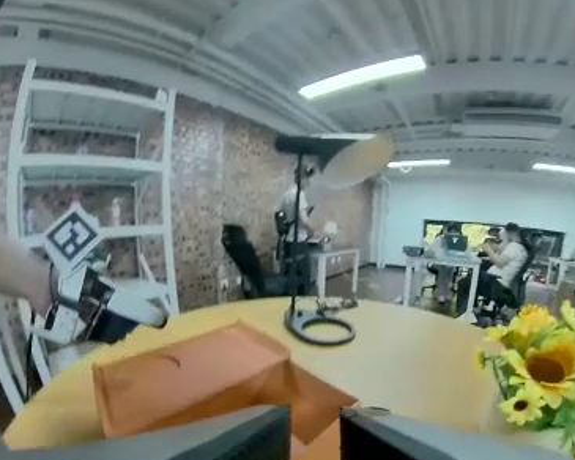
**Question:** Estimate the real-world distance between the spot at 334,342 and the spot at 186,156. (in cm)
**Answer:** 269.4 cm

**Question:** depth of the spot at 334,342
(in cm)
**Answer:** 44.3 cm

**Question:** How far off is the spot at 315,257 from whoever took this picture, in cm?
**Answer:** 276.0 cm

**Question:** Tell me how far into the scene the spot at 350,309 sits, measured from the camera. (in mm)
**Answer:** 656 mm

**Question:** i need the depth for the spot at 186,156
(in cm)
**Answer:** 260.9 cm

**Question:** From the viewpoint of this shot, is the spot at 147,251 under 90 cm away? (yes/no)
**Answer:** No

